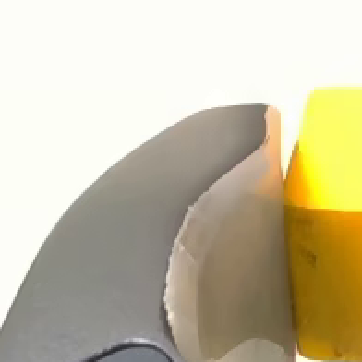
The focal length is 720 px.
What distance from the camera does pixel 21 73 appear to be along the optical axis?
0.284m

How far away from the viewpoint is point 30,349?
0.078 m

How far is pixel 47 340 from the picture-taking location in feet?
0.260

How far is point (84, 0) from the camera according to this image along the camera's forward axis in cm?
25.9

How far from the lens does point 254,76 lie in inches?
10.06

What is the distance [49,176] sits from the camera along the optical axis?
0.309 m

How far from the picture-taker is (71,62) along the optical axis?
0.274 meters
